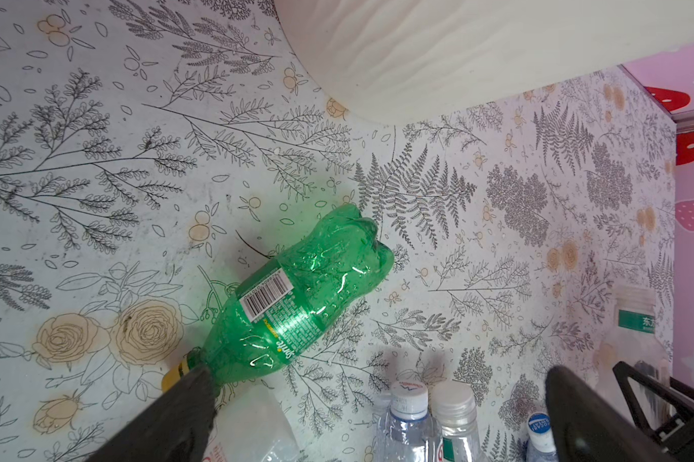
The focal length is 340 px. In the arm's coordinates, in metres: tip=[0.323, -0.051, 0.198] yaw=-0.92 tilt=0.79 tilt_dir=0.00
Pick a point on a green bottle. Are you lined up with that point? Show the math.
Green bottle: pixel (293, 298)
Spot straight below the gripper: (262, 307)
Error right in the image ≈ 0.017 m
Error up in the image ≈ 0.004 m
Image right, in the arm's axes = (cos(yaw), sin(yaw)) = (cos(-0.92), sin(-0.92)) = (0.606, -0.796)
Image up, in the arm's axes = (-sin(yaw), cos(yaw)) = (0.796, 0.606)
Move = error right · image right + error up · image up = 0.017 · (0.606, -0.796) + 0.004 · (0.796, 0.606) = (0.013, -0.011) m
New position = tip + move = (0.323, -0.051) + (0.013, -0.011) = (0.336, -0.062) m
Distance to move = √(0.013² + (-0.011)²) = 0.017 m
Lined up (within 0.02 m)? 0.017 < 0.02, so yes
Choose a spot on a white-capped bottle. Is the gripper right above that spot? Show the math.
White-capped bottle: pixel (452, 397)
Spot straight below the gripper: (262, 307)
Error right in the image ≈ 0.178 m
Error up in the image ≈ -0.095 m
Image right, in the arm's axes = (cos(yaw), sin(yaw)) = (cos(-0.92), sin(-0.92)) = (0.606, -0.796)
Image up, in the arm's axes = (-sin(yaw), cos(yaw)) = (0.796, 0.606)
Move = error right · image right + error up · image up = 0.178 · (0.606, -0.796) + (-0.095) · (0.796, 0.606) = (0.032, -0.199) m
New position = tip + move = (0.323, -0.051) + (0.032, -0.199) = (0.355, -0.250) m
Distance to move = √(0.032² + (-0.199)²) = 0.202 m
Lined up (within 0.02 m)? 0.202 ≥ 0.02, so no
